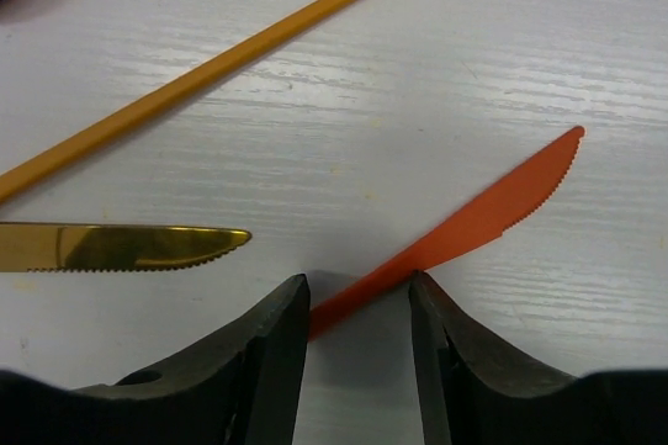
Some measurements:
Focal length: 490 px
Along where the gripper points, the separation between its tips and the orange knife at pixel column 520, row 191 is 2 cm.
Moving straight along its axis, the tool tip reaches the level of the gold-bladed knife at pixel column 11, row 247 after 1 cm.
With respect to the gripper tips, the lateral displacement of the gold-bladed knife at pixel column 11, row 247 is 11 cm left.
In the left-right direction, the orange knife at pixel column 520, row 191 is displaced from the claw by 5 cm right.
